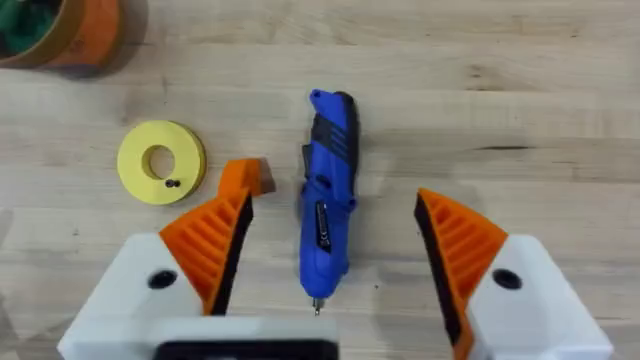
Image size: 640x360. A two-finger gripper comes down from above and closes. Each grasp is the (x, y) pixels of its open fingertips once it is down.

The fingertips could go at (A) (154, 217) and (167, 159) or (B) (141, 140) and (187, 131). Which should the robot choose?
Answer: A

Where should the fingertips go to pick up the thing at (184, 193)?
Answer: [[164, 111], [164, 159]]

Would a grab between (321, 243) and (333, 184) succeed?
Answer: No

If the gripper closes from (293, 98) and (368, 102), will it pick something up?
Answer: No

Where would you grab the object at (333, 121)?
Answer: [[292, 191], [367, 192]]

